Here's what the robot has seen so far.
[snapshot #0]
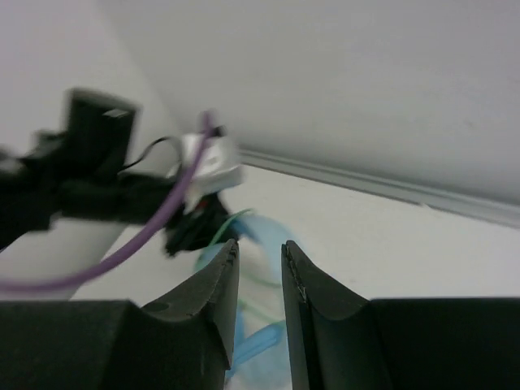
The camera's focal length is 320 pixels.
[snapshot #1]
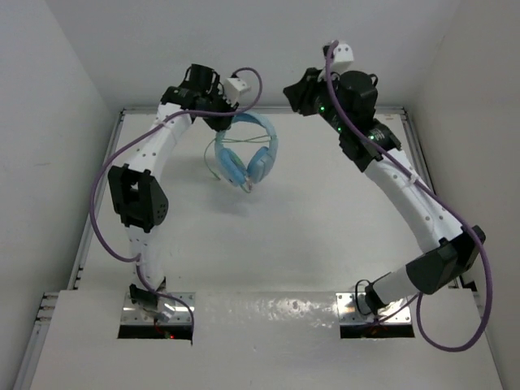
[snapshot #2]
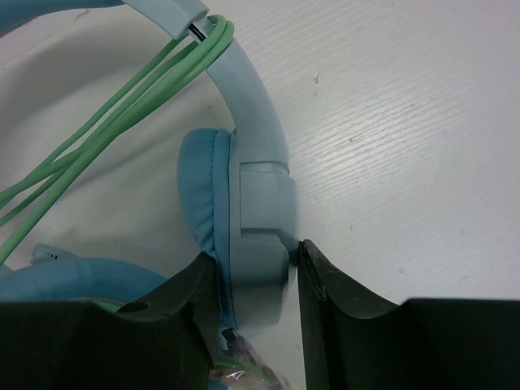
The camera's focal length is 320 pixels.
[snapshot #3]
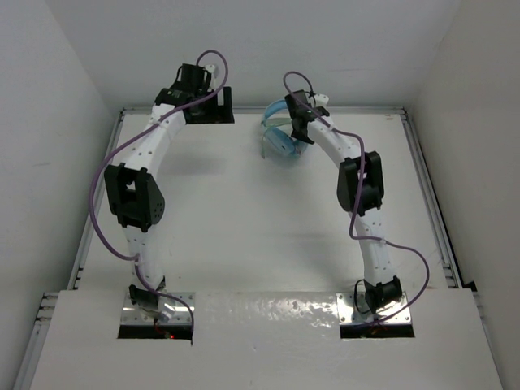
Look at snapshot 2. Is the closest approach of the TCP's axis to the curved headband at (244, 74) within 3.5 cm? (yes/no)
no

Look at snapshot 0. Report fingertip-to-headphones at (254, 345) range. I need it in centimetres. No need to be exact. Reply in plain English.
20 cm from the fingertips.

